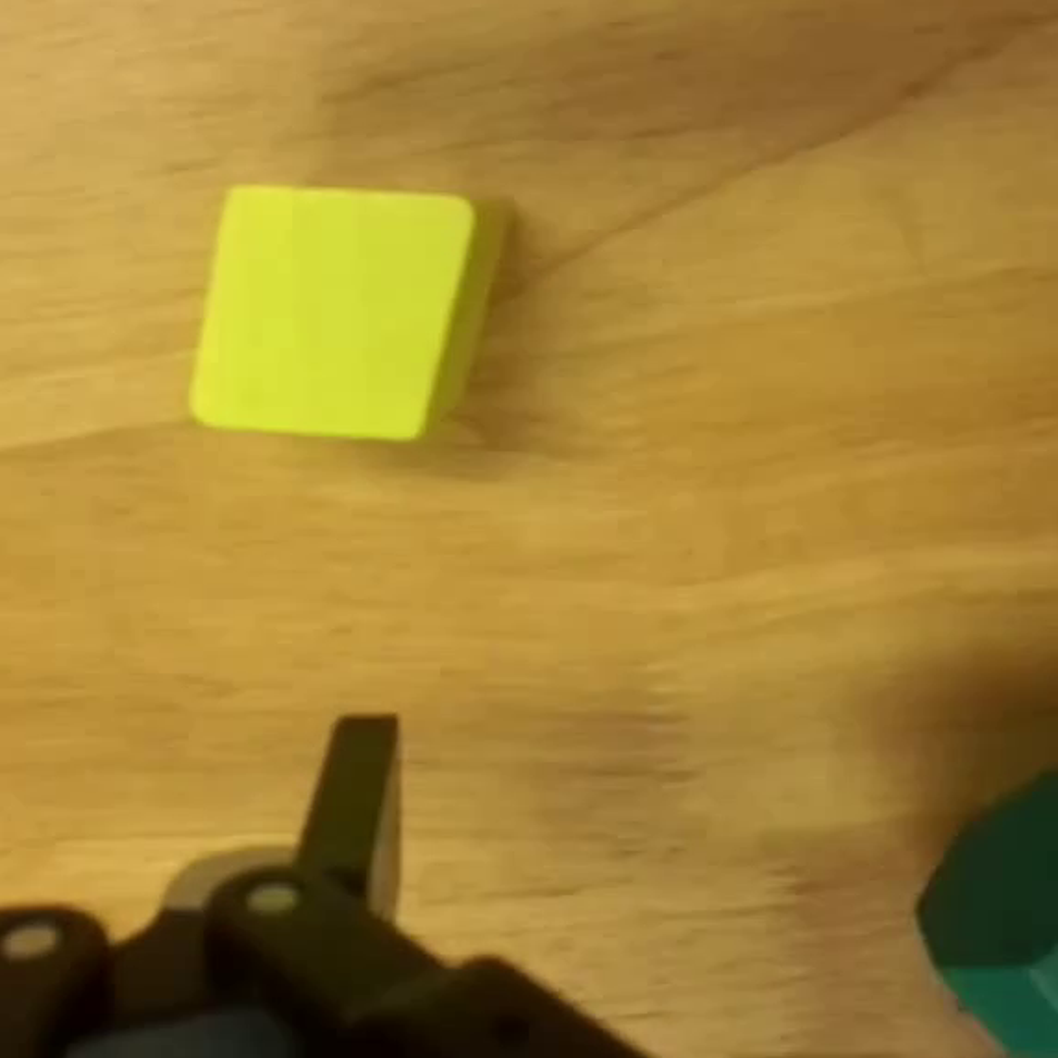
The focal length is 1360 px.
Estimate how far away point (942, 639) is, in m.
0.195
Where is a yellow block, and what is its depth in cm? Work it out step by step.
Pixel: (335, 315)
Edges: (340, 437), (361, 189)
Size in the image = √((361 − 340)² + (437 − 189)²) = 249 px
Physical size ≈ 2.9 cm
Depth = focal length × physical size / size in the image = 1360 × 2.9 / 249 = 15.8 cm
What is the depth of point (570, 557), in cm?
19.8
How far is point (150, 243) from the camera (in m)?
0.192
